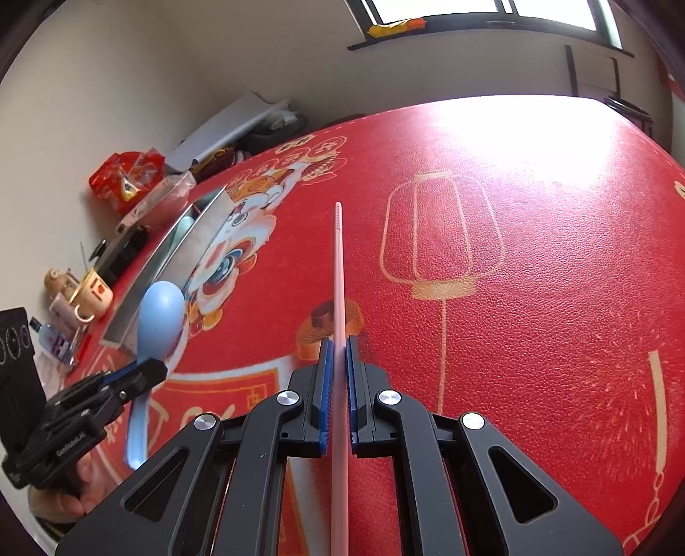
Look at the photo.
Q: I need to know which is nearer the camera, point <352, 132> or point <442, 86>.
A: Point <352, 132> is closer.
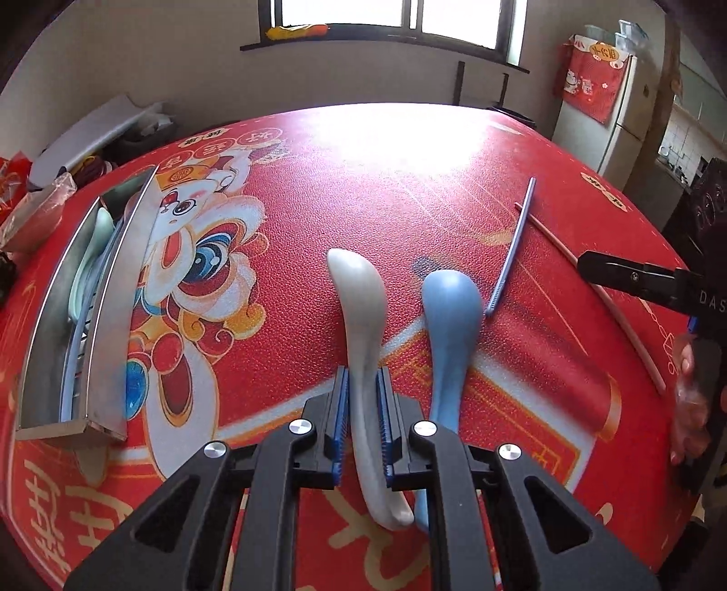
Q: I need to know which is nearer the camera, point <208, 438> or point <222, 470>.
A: Point <222, 470> is closer.
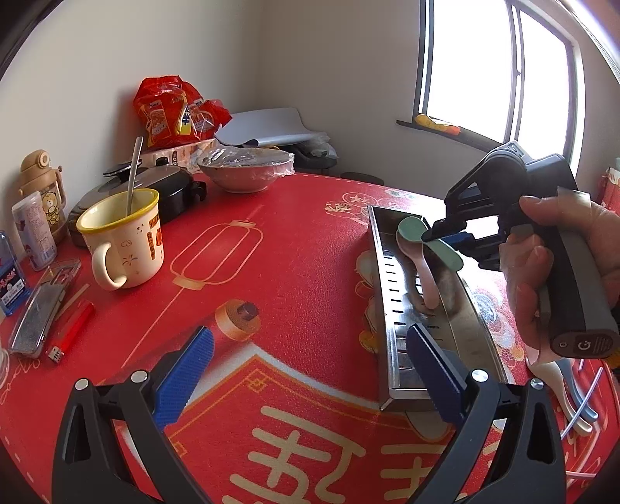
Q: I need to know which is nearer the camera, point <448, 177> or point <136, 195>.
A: Point <136, 195> is closer.
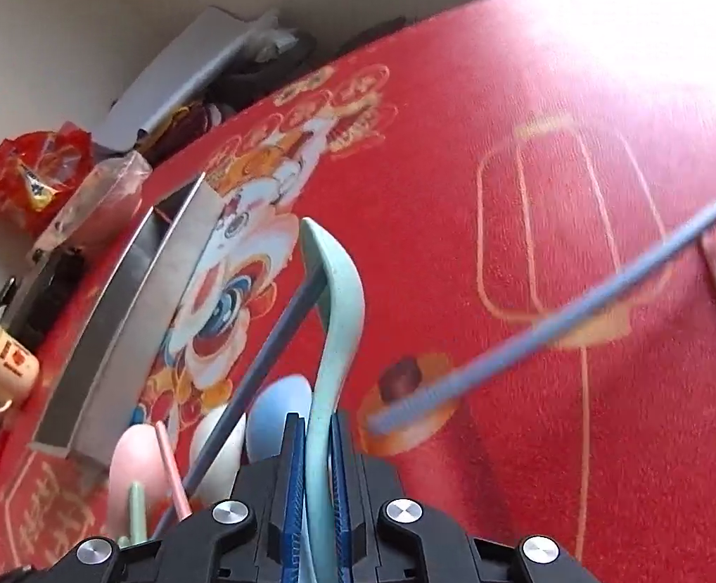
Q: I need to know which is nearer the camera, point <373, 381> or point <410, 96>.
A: Point <373, 381> is closer.
